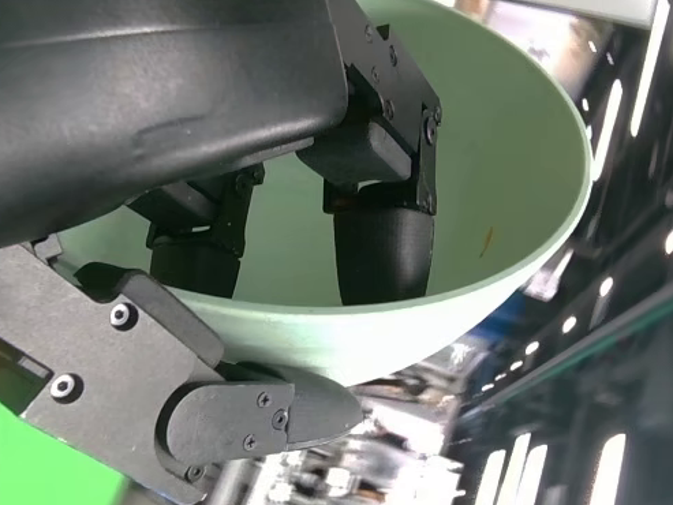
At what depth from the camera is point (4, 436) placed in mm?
492

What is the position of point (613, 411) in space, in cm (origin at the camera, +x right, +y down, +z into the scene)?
(207.4, 118.9, 385.2)

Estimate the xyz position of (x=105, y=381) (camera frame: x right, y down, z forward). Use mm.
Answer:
(-34, 19, 80)

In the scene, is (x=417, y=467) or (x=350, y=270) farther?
(x=417, y=467)

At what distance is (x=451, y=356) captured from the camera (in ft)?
19.494

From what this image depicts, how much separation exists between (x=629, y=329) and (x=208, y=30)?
460.3 cm

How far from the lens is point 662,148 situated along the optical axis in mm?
4378

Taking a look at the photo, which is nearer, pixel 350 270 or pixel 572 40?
pixel 350 270

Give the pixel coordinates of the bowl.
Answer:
[501,163]

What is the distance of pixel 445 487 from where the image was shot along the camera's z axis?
4519mm

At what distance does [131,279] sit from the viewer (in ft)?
0.273

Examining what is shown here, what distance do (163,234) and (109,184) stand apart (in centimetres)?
7.7

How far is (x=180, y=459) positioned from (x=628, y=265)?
4919 millimetres

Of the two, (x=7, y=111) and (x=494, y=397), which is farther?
(x=494, y=397)

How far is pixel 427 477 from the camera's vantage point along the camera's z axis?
4.411 m

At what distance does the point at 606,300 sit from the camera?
14.605 ft

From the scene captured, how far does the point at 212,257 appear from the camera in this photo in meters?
0.135

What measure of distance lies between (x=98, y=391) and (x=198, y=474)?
1.10 inches
